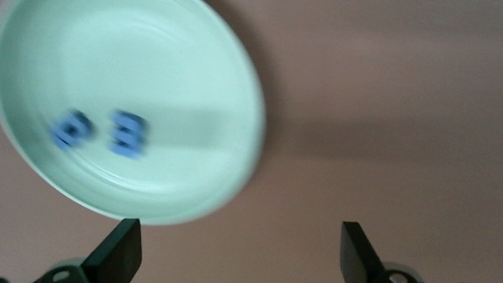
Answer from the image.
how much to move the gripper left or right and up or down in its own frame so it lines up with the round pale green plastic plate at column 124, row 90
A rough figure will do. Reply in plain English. The sideways and vertical offset from the gripper's axis to the round pale green plastic plate at column 124, row 90 is 10 centimeters left and 7 centimeters up.
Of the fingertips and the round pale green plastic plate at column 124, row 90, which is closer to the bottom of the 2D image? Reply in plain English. The fingertips are closer to the bottom edge than the round pale green plastic plate at column 124, row 90.
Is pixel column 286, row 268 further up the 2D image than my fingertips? No.
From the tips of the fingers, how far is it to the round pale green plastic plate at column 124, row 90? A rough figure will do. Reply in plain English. The round pale green plastic plate at column 124, row 90 is located 15 centimeters from the end effector's fingertips.
